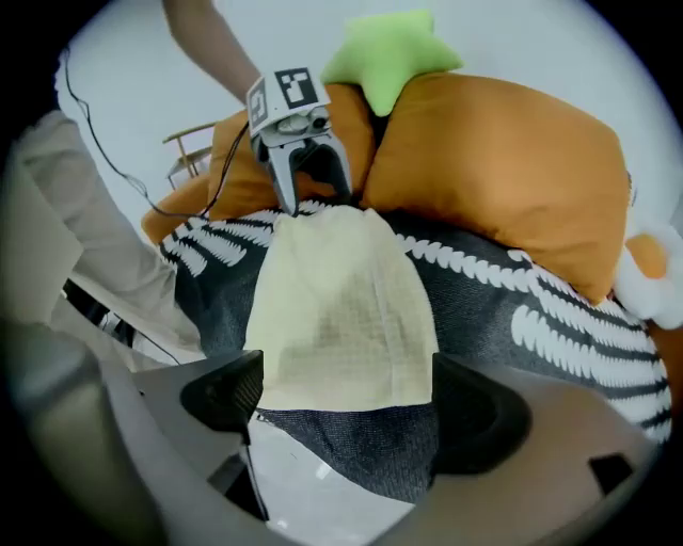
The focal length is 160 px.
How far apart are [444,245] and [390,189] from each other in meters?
0.13

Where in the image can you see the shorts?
(342, 309)

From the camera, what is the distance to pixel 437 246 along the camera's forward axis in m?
0.20

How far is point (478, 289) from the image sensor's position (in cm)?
15.2

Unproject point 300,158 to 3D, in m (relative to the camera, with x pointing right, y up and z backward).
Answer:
(-0.061, 0.162, -0.198)

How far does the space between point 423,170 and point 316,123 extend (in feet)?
0.56

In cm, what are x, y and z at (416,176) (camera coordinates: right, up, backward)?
(11.5, 15.1, -21.9)

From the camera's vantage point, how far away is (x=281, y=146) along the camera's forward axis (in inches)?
6.63

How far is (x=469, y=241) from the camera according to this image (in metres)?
0.19

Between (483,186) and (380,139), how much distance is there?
24.9cm

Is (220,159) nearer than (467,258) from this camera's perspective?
No

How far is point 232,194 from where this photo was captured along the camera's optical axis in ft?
1.11

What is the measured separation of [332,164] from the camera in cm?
21.1

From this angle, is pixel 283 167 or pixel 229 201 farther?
pixel 229 201

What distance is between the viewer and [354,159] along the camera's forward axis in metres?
0.30

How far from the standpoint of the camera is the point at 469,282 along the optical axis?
0.16m

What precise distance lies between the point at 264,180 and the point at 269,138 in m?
0.20

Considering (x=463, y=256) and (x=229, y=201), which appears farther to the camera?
(x=229, y=201)
